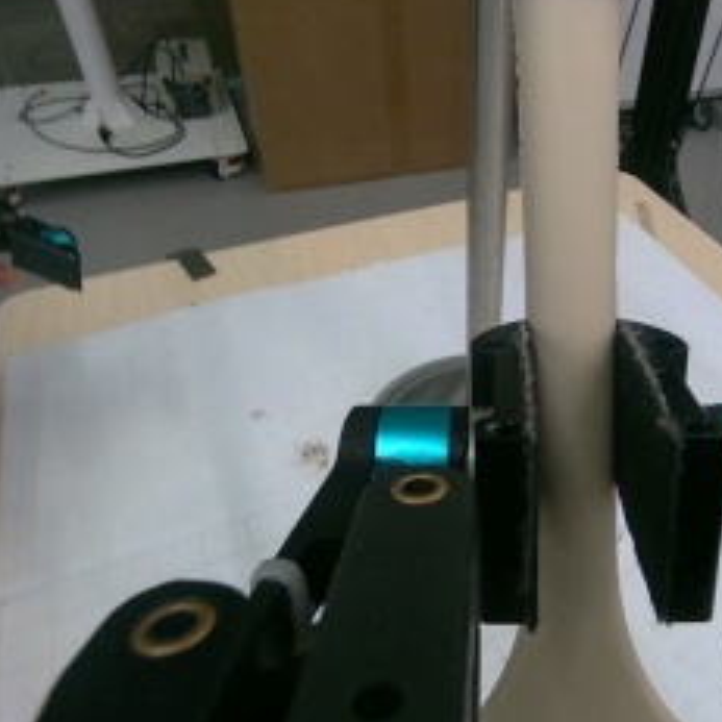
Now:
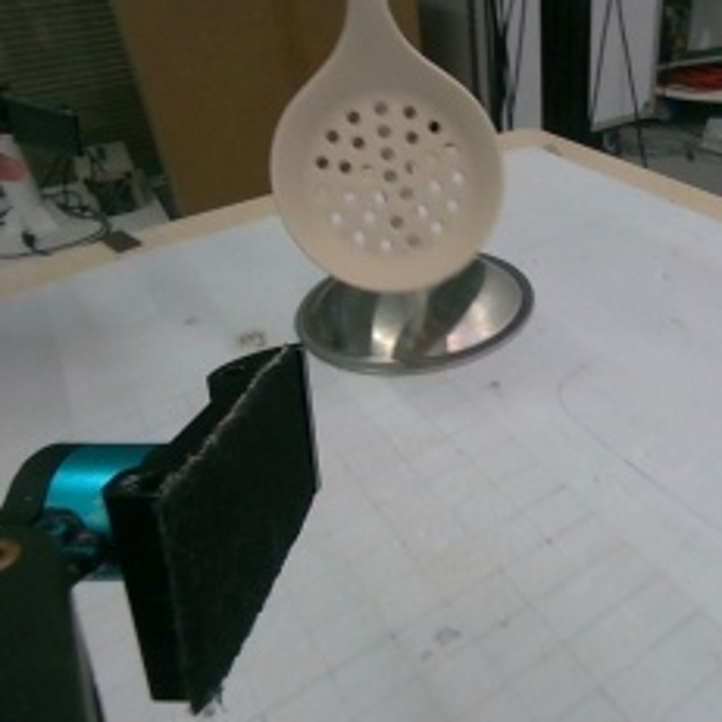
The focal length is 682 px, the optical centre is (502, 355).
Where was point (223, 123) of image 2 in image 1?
[307, 46]
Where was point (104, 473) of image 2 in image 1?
on the gripper
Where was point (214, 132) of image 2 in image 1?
[296, 55]
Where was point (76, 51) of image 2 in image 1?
out of view
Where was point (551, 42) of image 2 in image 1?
[662, 25]
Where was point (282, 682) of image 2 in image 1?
out of view
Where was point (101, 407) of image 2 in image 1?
[165, 522]
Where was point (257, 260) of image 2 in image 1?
[329, 337]
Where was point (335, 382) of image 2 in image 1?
hidden
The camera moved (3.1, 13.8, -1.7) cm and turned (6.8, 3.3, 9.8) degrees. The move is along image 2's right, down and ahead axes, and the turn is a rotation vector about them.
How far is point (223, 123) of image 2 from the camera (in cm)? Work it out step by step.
Match in image 1: (307, 46)
Lens distortion: small
With the camera's turn undone = (307, 46) rotated by (-6.8, -3.3, -9.8) degrees = (231, 173)
Shift in y = 173 − 123 = 50 px
Pixels from centre = 173 − 355 = -182 px
Depth = (focal length × move down − pixels from centre × move ahead) ÷ shift = (682 × 13.8 − (-182) × (-1.7)) ÷ 50 = (9411.6 − 309.4) ÷ 50 = 9102.2 ÷ 50 = 182.0 cm
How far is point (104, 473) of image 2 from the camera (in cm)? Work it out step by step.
Match in image 1: it moves with the camera, so can't triangulate
Depth ≈ 7.1 cm
